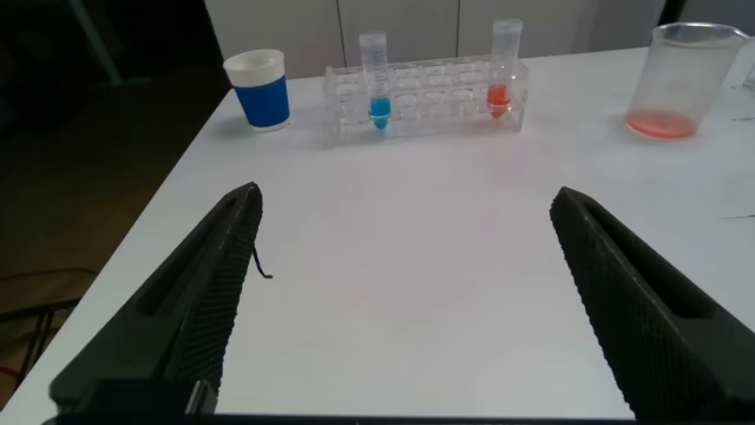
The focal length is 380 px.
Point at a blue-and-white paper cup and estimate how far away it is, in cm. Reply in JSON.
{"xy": [255, 70], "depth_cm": 46.7}
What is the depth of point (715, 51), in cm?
36.2
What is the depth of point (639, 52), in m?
0.62
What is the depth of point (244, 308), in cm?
30.4
